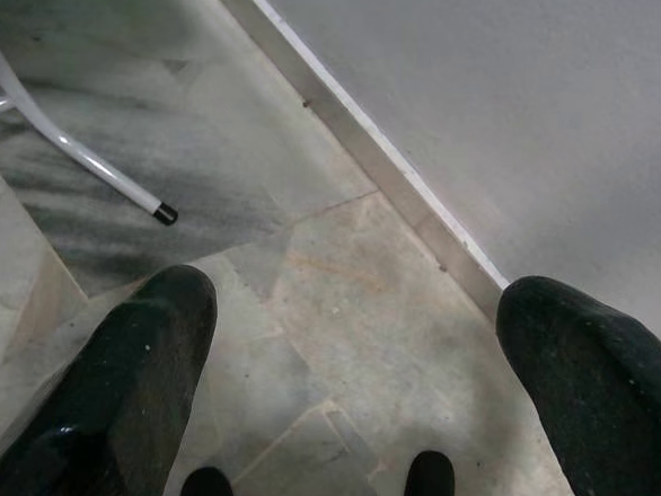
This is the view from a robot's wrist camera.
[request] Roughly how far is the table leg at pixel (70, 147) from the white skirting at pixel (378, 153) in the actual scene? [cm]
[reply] Roughly 49 centimeters.
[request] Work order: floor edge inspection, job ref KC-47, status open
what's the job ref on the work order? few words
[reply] Job ref KC-47
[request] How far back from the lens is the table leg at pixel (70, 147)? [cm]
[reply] The camera is 70 centimeters from the table leg at pixel (70, 147).
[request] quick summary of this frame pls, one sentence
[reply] Two dark gripper fingers are open above a marbled tile floor beside a pale wall with a skirting strip, with a white tubular leg at the left.
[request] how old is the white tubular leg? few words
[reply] Can't tell from the photo
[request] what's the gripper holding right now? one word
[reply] Nothing
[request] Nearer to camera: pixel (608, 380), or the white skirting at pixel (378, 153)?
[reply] The nearer one is pixel (608, 380).
